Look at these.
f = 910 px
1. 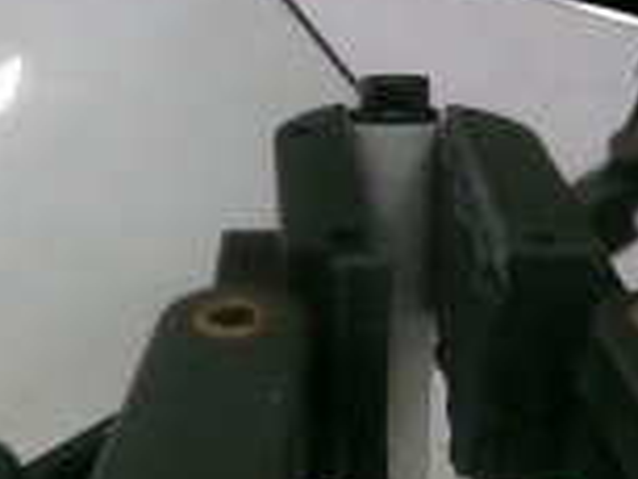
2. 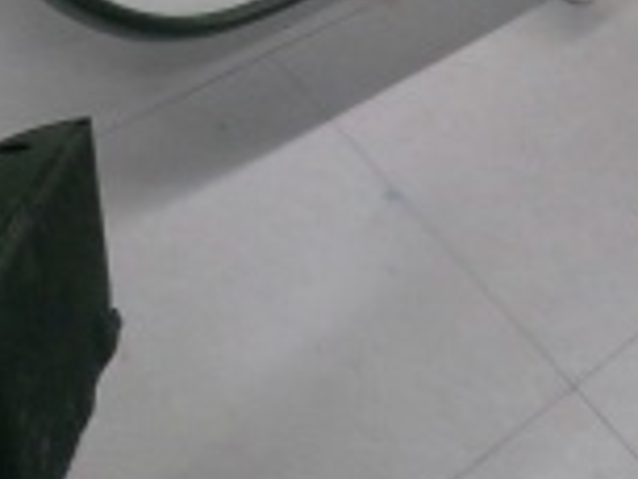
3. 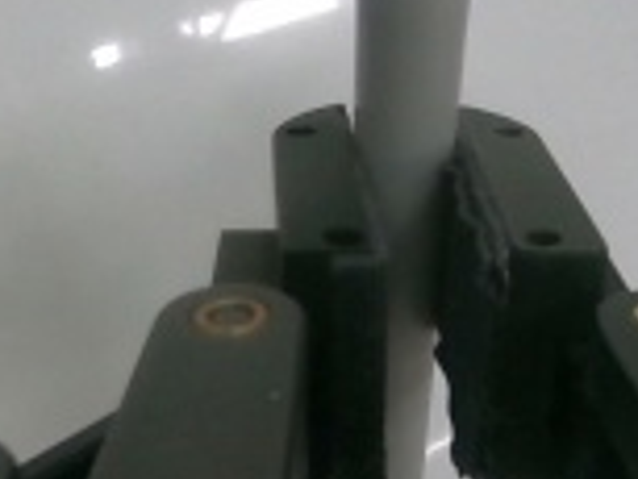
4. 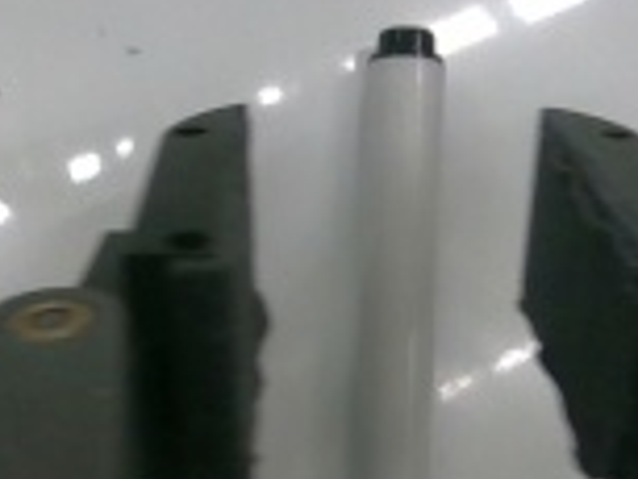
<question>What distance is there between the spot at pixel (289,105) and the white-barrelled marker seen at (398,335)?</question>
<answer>~3.5 centimetres</answer>
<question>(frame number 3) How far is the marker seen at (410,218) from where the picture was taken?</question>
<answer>~10.5 centimetres</answer>
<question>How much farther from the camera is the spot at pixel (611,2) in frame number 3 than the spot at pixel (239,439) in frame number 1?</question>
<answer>11.9 centimetres</answer>
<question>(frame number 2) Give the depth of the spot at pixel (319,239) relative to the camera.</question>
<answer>~17.0 centimetres</answer>
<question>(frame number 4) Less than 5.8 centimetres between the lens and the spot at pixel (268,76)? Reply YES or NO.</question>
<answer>NO</answer>
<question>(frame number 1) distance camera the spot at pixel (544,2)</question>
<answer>~47.5 centimetres</answer>
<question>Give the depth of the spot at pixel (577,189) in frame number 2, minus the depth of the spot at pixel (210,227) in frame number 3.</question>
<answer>3.4 centimetres</answer>
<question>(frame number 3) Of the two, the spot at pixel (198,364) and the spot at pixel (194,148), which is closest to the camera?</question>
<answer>the spot at pixel (198,364)</answer>
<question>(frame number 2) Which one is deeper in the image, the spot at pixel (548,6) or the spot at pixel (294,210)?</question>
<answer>the spot at pixel (548,6)</answer>
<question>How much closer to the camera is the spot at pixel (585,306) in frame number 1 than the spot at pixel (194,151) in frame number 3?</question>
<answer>6.3 centimetres</answer>
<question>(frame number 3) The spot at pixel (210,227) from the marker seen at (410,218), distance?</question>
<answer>~5.2 centimetres</answer>
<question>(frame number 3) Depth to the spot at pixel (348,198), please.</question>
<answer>~9.5 centimetres</answer>
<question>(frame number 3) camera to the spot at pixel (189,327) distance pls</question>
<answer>~7.9 centimetres</answer>
